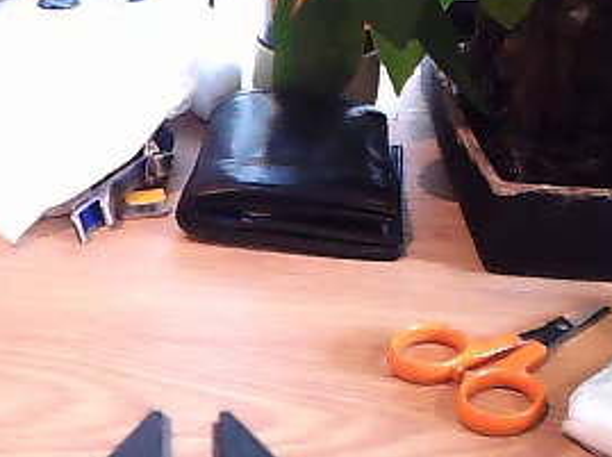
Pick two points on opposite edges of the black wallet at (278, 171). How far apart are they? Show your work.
Actual span ≈ 8.8 cm
Edge pixels: (197, 163), (403, 185)
Span in the image = √((403 - 197)² + (185 - 163)²) = 207 px
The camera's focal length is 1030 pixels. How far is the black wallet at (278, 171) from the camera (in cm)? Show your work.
Distance from the camera = focal length × actual span / span in the image = 1030 × 8.8 / 207 = 43.8 cm
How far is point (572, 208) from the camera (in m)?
0.395
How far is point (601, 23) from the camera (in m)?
0.435
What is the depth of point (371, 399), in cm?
35.1
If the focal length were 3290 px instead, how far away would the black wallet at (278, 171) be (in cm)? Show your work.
Distance from the camera = focal length × actual span / span in the image = 3290 × 8.8 / 207 = 139.9 cm
